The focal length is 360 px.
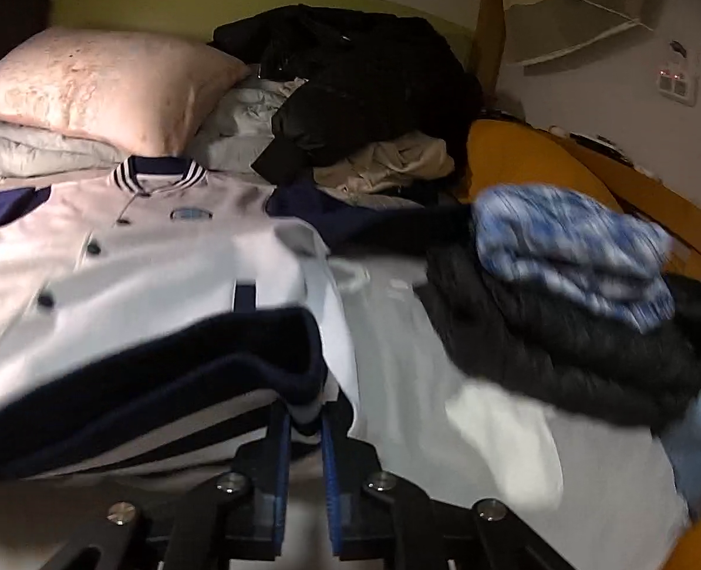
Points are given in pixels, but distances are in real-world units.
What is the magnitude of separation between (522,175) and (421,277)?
16.31 inches

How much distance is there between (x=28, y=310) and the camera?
21.8cm

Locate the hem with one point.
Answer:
(191, 369)

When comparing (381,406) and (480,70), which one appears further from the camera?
(480,70)

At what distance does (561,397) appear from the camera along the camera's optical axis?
0.800 feet

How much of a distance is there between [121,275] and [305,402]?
0.961 ft

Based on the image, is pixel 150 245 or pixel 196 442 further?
pixel 150 245

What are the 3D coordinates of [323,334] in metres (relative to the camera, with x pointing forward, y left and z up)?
(0.277, 0.021, -0.038)

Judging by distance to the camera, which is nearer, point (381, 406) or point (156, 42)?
point (381, 406)

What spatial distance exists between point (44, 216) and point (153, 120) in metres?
0.285

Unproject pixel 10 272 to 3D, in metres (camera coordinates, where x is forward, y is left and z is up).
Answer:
(0.260, 0.365, 0.026)

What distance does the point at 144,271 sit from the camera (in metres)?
0.313

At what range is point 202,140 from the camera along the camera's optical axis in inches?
26.84

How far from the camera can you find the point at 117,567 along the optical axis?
0.127 ft

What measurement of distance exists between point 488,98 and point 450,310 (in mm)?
1103

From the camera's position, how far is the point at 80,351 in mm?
192

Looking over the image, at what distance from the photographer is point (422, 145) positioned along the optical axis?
0.768 meters

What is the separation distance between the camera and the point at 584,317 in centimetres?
23.9
